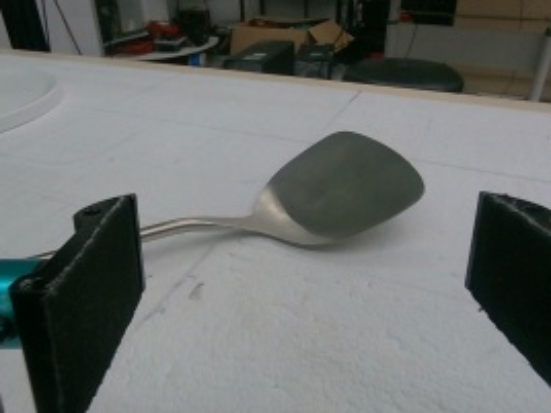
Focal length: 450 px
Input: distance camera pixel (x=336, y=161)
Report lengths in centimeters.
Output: 24.3cm.
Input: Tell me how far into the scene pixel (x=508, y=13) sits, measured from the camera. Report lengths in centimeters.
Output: 191.1cm.
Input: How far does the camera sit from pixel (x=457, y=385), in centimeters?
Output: 15.3cm.
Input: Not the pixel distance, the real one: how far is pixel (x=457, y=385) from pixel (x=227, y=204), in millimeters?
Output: 147mm.
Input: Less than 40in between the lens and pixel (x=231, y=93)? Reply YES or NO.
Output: YES.
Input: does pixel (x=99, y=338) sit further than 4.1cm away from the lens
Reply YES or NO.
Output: YES.
